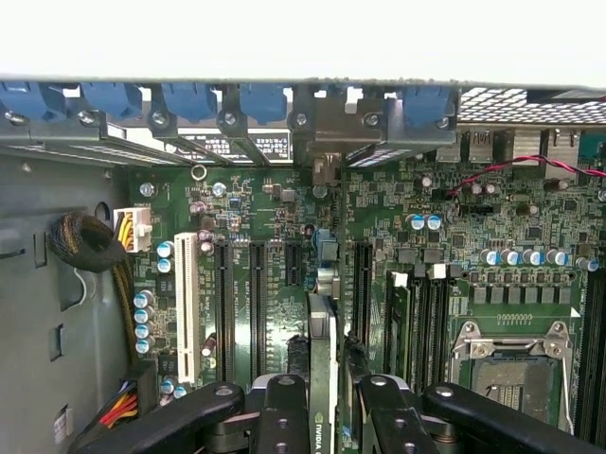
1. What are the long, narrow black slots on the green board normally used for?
Plugging in cards or memory
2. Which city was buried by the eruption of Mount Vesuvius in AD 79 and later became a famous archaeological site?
Pompeii was buried by the eruption of Mount Vesuvius in AD 79.
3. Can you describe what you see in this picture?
I see the inside of an open computer case with a green circuit board, and my black gripper is at a card standing upright in the middle.
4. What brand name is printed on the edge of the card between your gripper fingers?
NVIDIA
5. How far does the motherboard at (275, 208) sit from the gpu at (323, 351)? Answer in metres. Leave out the unit.
0.10
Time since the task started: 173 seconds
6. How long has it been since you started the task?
173 seconds
